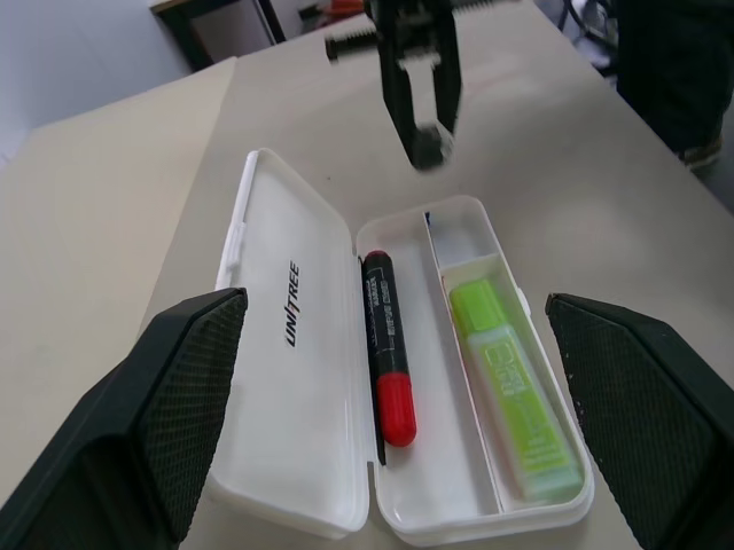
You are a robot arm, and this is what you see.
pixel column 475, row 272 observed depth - 10.4 in
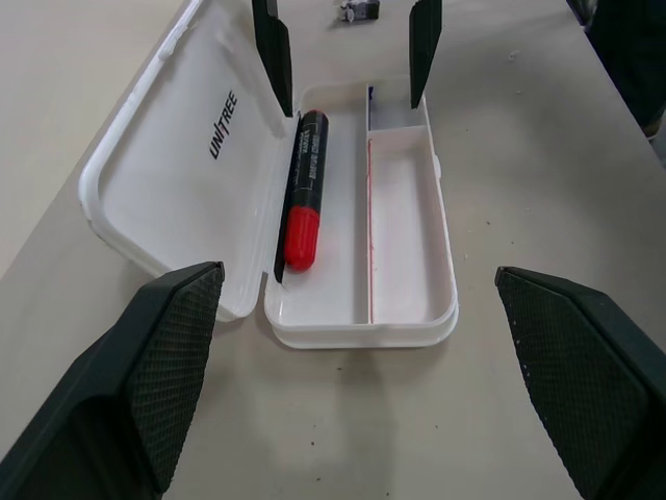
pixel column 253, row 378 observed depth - 7.4 in
